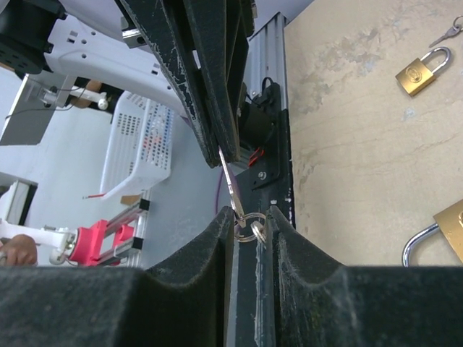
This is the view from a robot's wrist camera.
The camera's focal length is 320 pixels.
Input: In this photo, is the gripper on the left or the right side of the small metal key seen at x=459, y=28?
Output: left
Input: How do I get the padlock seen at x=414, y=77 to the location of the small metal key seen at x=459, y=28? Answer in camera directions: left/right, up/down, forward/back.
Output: right: 0.043 meters; up: 0.050 meters; back: 0.013 meters
